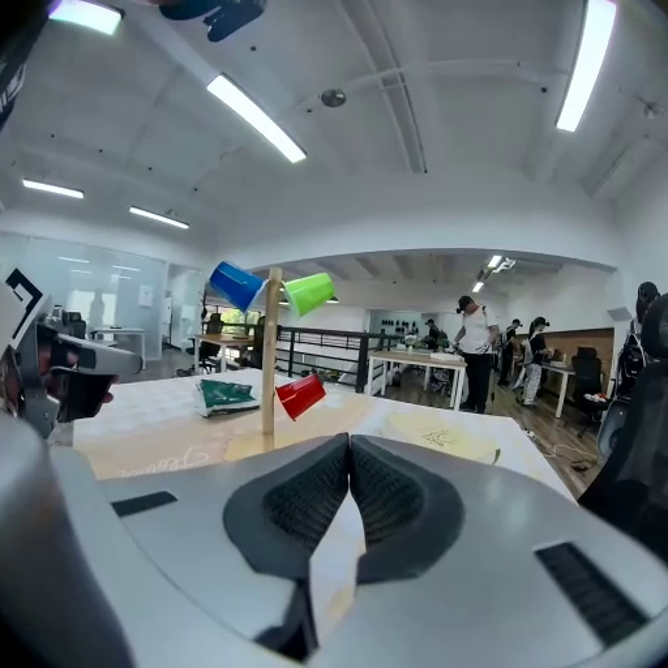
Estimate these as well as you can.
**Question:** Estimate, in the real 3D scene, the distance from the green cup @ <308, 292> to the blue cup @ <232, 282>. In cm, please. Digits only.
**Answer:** 12.0

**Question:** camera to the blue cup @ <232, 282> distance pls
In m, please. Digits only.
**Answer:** 0.269

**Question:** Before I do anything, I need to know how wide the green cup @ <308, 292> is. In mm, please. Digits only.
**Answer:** 53

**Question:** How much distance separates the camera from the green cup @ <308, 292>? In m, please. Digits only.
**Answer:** 0.318

